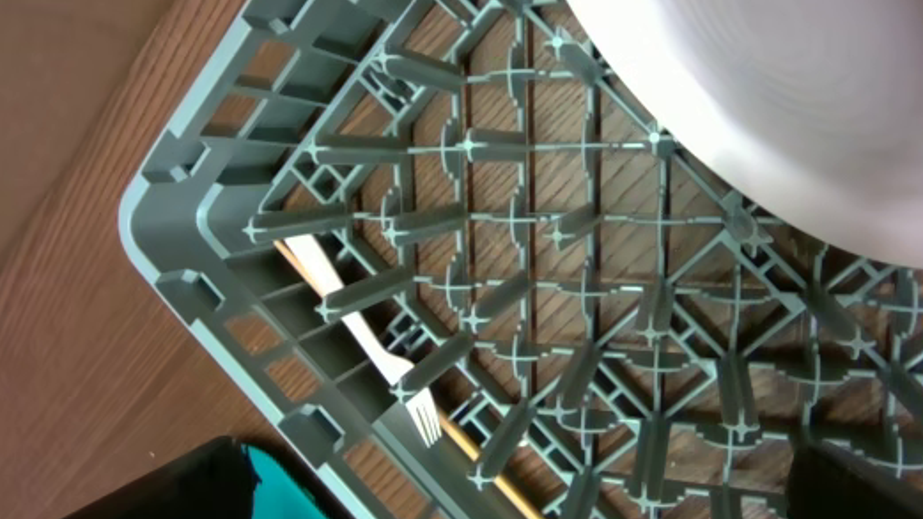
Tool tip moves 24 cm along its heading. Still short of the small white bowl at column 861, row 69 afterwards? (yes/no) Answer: No
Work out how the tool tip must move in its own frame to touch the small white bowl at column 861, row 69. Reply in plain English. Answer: The hand-frame displacement from the fingertips to the small white bowl at column 861, row 69 is 10.6 cm to the right, 5.1 cm up and 11.6 cm forward.
